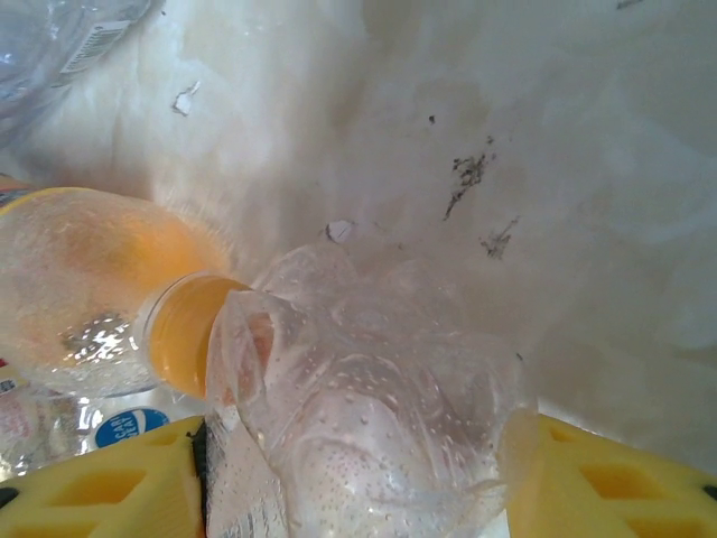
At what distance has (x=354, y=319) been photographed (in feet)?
0.271

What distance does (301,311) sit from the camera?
82 mm

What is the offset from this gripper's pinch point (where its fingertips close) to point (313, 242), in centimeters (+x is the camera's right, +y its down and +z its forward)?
(-1.4, -4.4, 3.5)

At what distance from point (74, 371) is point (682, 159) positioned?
0.499 ft

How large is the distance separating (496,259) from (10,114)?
0.640 ft

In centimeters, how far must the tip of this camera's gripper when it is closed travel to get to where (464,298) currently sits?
4.0

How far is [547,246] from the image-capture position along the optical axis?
0.299 feet

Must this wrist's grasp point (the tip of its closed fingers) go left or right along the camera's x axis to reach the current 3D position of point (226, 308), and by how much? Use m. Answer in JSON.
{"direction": "left", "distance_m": 0.026}

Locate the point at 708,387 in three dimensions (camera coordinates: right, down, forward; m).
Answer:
(0.065, 0.021, 0.081)

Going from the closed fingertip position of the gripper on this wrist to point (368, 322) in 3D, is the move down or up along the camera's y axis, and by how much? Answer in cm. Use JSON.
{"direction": "up", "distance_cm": 2.6}

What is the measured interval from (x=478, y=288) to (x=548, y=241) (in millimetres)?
19

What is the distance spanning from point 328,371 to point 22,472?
8.37 inches

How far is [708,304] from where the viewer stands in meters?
0.078

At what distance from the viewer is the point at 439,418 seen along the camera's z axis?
0.072m

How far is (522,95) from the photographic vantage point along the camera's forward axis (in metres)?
0.086

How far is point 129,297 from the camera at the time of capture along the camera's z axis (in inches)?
4.44

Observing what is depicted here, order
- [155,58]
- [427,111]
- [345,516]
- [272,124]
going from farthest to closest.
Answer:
[155,58]
[272,124]
[427,111]
[345,516]

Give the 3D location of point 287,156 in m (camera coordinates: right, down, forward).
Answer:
(-0.020, -0.033, 0.125)

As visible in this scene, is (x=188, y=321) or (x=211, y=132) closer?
(x=188, y=321)

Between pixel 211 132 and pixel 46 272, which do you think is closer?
pixel 46 272

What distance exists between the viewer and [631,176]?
0.261 feet

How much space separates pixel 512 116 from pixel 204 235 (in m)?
0.107

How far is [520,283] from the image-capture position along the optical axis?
0.096 metres

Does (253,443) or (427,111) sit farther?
(427,111)

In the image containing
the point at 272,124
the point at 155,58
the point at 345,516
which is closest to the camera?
the point at 345,516

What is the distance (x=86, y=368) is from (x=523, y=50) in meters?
0.134

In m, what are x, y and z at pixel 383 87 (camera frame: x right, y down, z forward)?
(0.006, -0.043, 0.103)
